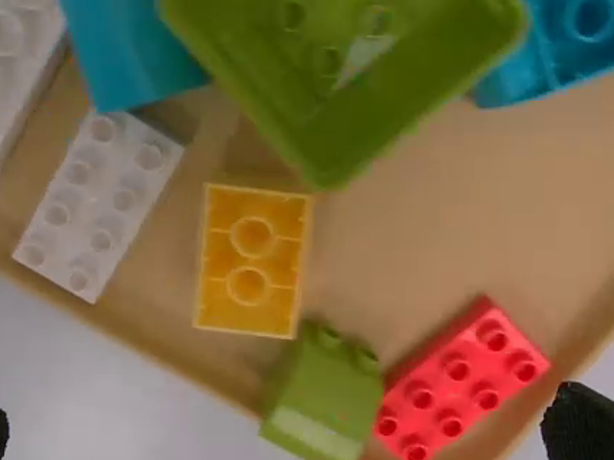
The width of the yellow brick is 33 millimetres.
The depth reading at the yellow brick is 176 millimetres.
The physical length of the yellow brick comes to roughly 47 millimetres.
